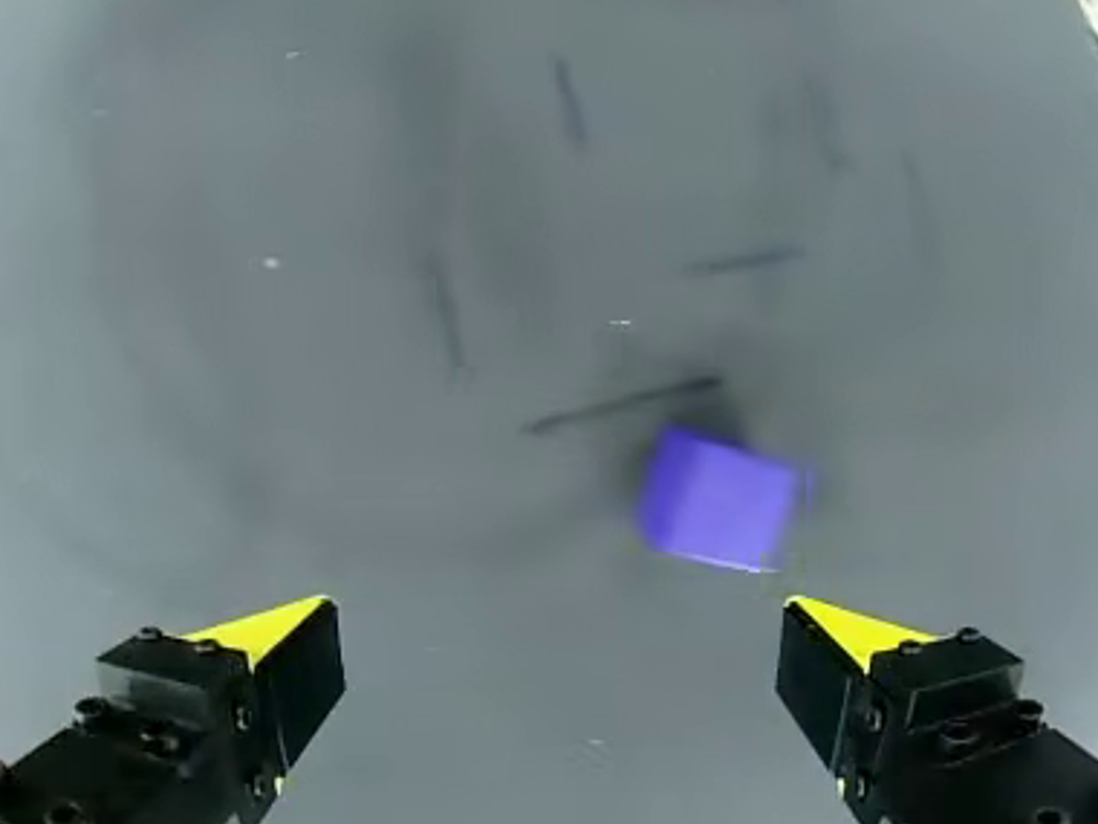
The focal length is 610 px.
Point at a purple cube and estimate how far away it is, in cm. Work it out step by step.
Position in the image: (715, 501)
Edges: (697, 560), (734, 450)
Size in the image = sqrt((734 - 697)^2 + (560 - 450)^2) = 116 px
Actual size ≈ 2.9 cm
Distance = focal length * actual size / size in the image = 610 * 2.9 / 116 = 15.2 cm
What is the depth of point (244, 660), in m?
0.071
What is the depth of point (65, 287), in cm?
14.7
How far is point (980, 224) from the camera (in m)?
0.188
